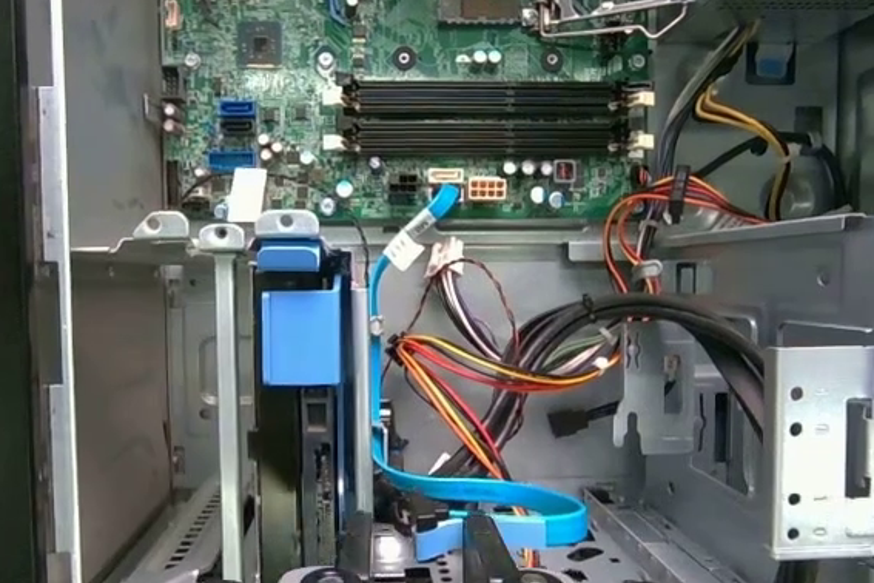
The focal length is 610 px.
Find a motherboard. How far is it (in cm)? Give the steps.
Position in the image: (361, 68)
Edges: (164, 74), (648, 74)
Apparent size = 648 - 164 = 484 px
Real size ≈ 24.2 cm
Distance = focal length × real size / apparent size = 610 × 24.2 / 484 = 30.5 cm
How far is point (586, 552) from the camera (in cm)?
26.5
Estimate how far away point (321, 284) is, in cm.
17.1
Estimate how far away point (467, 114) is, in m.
0.30
